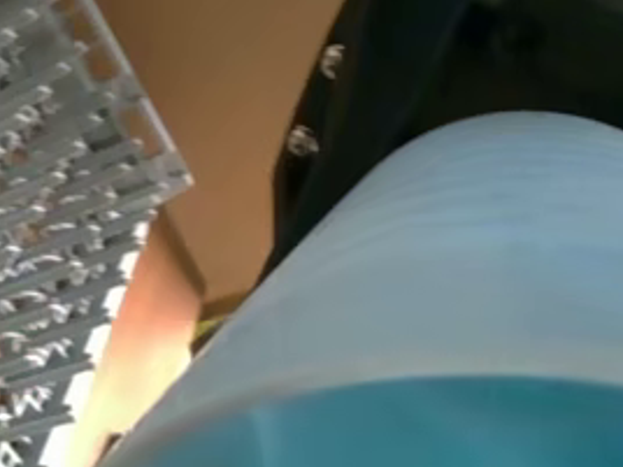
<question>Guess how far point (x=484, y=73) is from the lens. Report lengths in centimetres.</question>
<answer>~15.1 centimetres</answer>
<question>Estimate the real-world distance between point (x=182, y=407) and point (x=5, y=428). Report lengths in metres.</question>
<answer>~0.497 metres</answer>
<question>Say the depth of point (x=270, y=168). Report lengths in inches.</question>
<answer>~35.2 inches</answer>
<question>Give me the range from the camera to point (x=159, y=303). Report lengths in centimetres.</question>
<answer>~86.2 centimetres</answer>
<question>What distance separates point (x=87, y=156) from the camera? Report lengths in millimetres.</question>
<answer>~708 millimetres</answer>
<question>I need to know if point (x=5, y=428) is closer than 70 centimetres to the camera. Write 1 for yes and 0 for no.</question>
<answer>1</answer>
